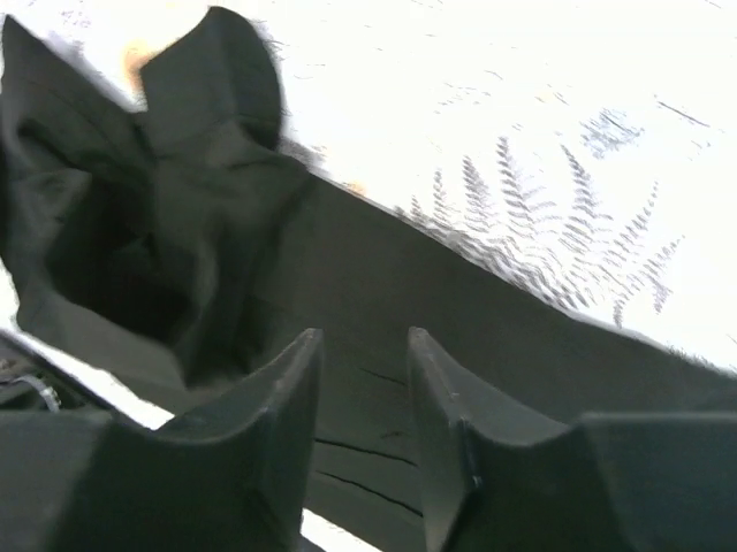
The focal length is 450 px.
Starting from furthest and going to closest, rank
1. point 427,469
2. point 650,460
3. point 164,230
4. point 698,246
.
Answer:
point 164,230, point 698,246, point 427,469, point 650,460

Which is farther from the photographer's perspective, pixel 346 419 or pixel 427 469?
pixel 346 419

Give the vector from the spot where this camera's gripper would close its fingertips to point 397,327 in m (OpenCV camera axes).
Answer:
(0.019, 0.009, 0.130)

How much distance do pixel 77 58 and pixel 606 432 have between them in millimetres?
410

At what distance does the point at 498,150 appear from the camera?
0.229m

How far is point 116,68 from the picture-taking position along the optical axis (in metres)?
0.313

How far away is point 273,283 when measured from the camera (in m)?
0.305

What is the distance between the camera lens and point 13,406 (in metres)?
0.463

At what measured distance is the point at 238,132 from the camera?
0.253 meters

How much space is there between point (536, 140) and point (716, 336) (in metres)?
0.129

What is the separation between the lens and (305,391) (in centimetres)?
11.5

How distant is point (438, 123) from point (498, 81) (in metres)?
0.035

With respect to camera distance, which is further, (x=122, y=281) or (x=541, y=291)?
(x=122, y=281)

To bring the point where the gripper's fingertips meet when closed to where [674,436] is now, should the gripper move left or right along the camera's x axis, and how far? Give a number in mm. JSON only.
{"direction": "right", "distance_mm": 24}

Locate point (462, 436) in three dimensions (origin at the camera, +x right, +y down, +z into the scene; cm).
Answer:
(1.4, 2.4, 6.9)

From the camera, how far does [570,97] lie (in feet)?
0.684

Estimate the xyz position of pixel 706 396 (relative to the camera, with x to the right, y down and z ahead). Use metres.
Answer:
(0.169, 0.058, 0.224)

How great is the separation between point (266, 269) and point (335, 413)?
0.114 m

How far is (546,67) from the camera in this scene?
0.208 metres

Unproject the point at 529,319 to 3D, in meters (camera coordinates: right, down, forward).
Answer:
(0.088, 0.021, 0.247)

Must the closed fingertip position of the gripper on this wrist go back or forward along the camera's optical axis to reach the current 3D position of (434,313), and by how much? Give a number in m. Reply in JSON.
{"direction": "forward", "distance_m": 0.117}

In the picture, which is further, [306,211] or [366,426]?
[366,426]

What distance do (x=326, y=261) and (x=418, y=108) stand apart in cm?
10.6

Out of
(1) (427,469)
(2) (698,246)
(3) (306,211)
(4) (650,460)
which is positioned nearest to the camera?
(4) (650,460)

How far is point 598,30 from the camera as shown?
0.196 m

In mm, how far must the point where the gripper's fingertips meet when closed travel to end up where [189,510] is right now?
99

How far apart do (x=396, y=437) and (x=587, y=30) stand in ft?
0.844
